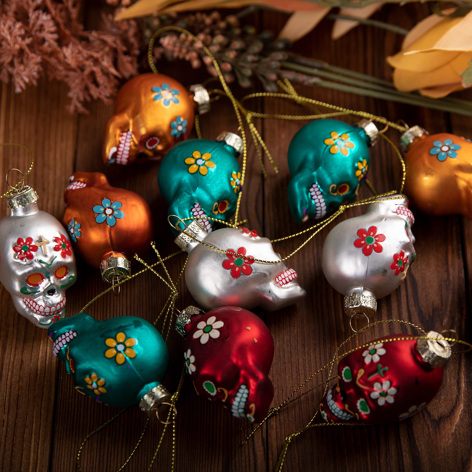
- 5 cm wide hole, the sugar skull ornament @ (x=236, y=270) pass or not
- Yes
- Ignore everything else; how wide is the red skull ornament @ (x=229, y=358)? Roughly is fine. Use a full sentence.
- Measured across, the red skull ornament @ (x=229, y=358) comes to 3 cm.
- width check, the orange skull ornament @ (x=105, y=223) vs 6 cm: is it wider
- No
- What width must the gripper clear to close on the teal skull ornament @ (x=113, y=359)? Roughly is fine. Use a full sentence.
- The real width of the teal skull ornament @ (x=113, y=359) is roughly 3 cm.
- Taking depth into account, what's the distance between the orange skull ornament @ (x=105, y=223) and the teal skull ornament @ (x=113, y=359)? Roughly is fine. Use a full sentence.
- The actual distance between the orange skull ornament @ (x=105, y=223) and the teal skull ornament @ (x=113, y=359) is close to 6 cm.
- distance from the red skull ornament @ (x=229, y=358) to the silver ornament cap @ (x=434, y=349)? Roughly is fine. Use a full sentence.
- The red skull ornament @ (x=229, y=358) and the silver ornament cap @ (x=434, y=349) are 8 cm apart.
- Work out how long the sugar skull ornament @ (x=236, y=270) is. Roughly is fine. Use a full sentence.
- End to end, the sugar skull ornament @ (x=236, y=270) spans about 6 cm.
